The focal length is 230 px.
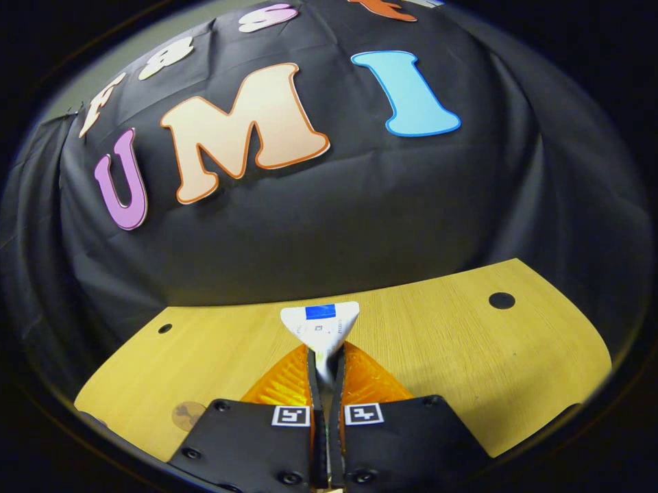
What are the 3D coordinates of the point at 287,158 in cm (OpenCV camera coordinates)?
(-8.3, -20.3, 40.7)

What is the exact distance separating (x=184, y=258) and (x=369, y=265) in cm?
46.8

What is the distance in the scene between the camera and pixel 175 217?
45.0cm

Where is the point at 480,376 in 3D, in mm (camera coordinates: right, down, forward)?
(179, 171, 167)

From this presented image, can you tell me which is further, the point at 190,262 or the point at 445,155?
the point at 190,262

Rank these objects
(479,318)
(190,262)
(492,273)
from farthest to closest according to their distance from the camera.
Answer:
(190,262), (492,273), (479,318)

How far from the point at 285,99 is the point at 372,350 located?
0.566 metres

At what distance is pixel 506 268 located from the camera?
14.30 inches

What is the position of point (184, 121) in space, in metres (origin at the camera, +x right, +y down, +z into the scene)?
(-0.361, -0.361, 0.371)

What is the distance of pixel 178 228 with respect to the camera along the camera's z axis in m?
0.460

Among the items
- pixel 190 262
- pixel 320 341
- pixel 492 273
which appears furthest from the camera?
pixel 190 262

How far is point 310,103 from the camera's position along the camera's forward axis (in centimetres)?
37.5

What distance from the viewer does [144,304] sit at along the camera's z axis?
20.96 inches

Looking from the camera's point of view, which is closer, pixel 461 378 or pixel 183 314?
pixel 461 378

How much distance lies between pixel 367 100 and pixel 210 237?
498 millimetres

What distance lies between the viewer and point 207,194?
0.433 meters

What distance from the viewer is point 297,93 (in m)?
0.369

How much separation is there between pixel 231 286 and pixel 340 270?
0.907 ft

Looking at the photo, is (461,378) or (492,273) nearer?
(461,378)

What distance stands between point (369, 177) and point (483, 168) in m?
0.271

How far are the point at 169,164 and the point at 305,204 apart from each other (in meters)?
0.378

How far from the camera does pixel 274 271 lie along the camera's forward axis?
18.87 inches

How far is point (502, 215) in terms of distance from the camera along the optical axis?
393mm
